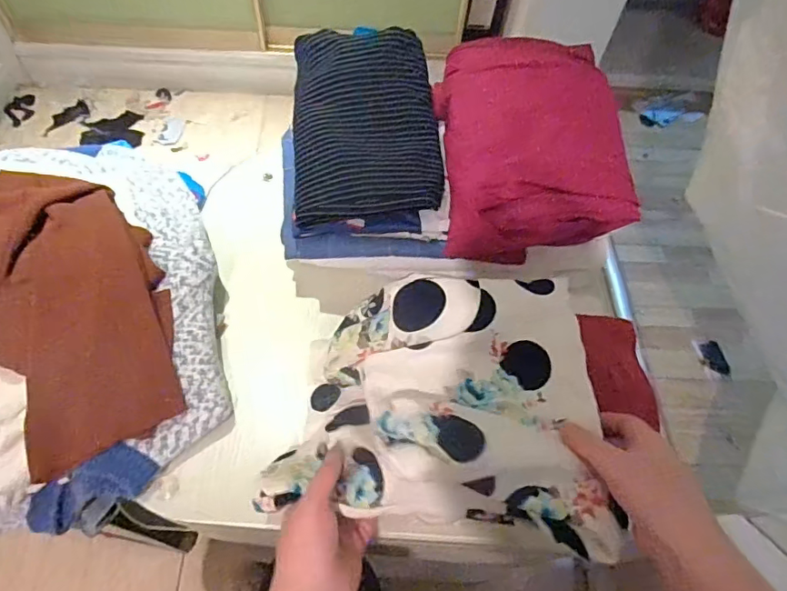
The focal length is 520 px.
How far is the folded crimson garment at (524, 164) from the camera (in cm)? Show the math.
Edge pixels: (521, 37), (521, 264)
Physical size: about 25.2 cm
Size in pixels = 264 - 37 = 227 px
Depth = focal length * physical size / size in pixels = 520 * 25.2 / 227 = 57.7 cm
